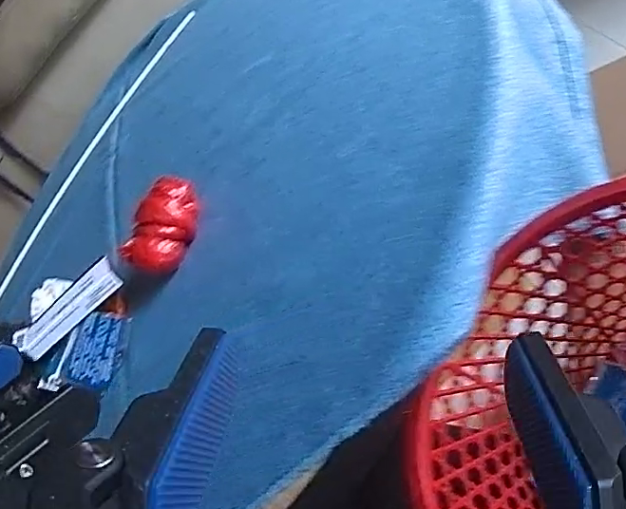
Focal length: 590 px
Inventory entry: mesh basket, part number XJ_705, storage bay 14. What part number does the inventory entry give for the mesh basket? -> The part number given for the mesh basket is XJ_705.
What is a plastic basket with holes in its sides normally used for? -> Holding or carrying things
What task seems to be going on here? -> Clearing litter off a table
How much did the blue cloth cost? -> The photo doesn't show what the blue cloth cost, so I can't tell.
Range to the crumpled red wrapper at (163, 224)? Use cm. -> 43.6
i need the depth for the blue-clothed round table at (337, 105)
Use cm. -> 41.0
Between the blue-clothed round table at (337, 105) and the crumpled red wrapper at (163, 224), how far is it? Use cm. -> 15.8
